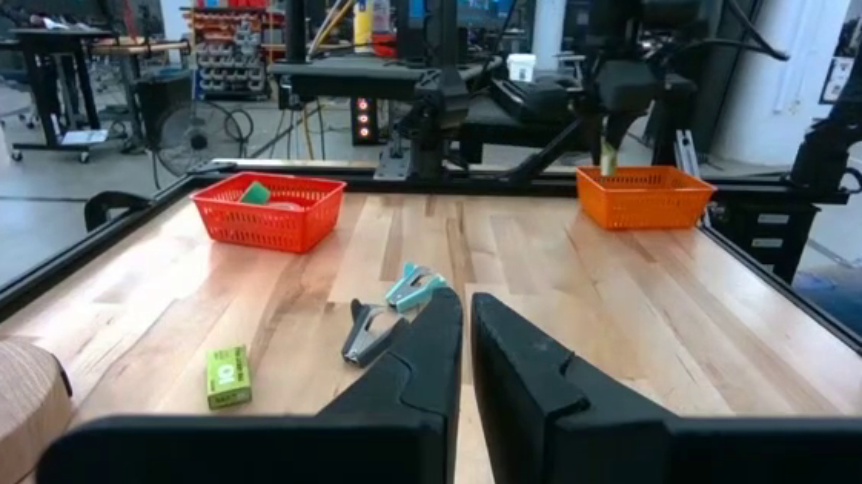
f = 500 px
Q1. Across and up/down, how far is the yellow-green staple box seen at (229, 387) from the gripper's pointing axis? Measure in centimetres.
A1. left: 13.7, down: 15.8

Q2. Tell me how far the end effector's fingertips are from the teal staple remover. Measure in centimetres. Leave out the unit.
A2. 36.1

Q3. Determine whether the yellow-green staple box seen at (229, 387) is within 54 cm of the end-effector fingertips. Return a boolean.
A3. true

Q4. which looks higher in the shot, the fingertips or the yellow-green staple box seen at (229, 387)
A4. the fingertips

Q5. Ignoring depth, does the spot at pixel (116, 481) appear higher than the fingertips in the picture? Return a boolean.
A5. false

